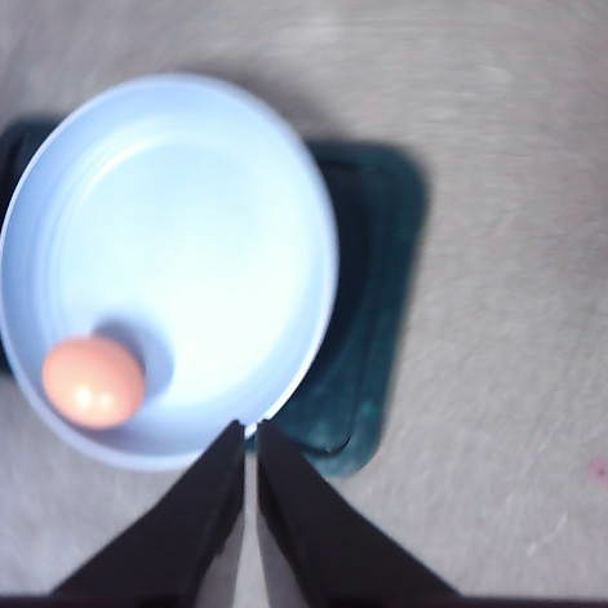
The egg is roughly 5.1 centimeters across.
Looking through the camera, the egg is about 29.0 centimeters away.
